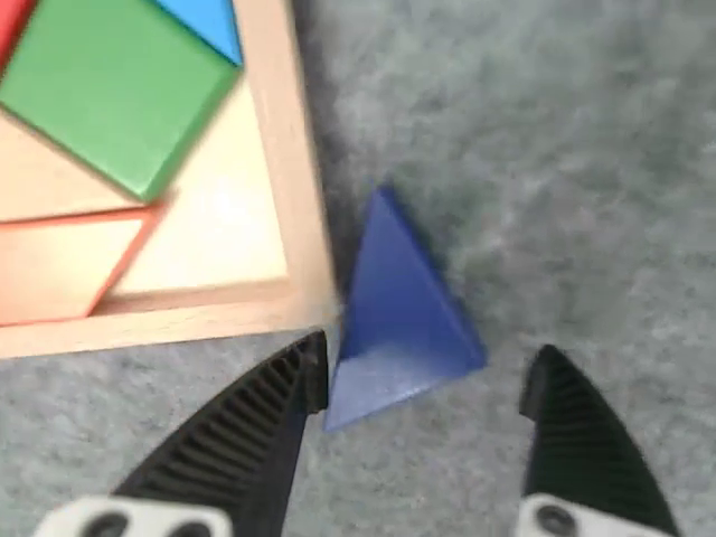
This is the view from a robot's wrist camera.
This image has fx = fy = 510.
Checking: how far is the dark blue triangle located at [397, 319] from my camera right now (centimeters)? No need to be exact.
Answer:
Around 13 centimetres.
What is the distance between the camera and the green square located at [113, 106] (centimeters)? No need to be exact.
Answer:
11 centimetres or so.
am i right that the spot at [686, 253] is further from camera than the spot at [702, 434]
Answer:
No
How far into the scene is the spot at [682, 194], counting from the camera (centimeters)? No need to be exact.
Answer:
Roughly 12 centimetres.
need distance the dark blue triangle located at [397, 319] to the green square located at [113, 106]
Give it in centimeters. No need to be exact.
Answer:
Best guess: 8 centimetres.
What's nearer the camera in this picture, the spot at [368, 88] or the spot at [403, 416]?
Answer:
Closer: the spot at [368, 88]
